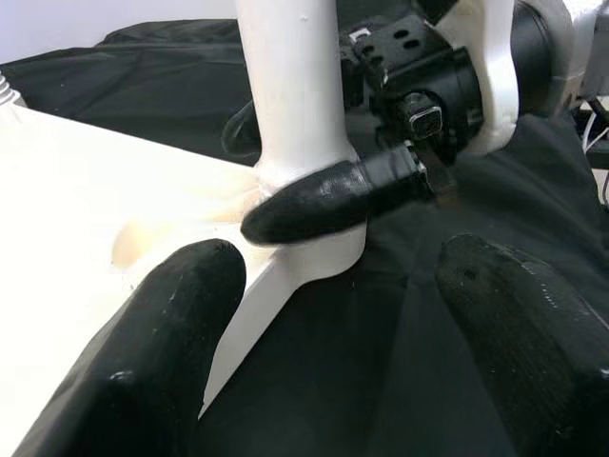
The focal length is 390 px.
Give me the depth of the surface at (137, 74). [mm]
It's about 426 millimetres away.

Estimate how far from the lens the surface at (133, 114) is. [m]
About 0.364 metres from the camera.

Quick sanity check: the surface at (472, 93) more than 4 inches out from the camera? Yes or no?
yes

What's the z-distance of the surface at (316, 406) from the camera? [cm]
The depth is 15.6 centimetres.

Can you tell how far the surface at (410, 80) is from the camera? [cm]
Its depth is about 13.9 centimetres.

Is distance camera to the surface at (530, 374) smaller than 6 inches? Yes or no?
yes

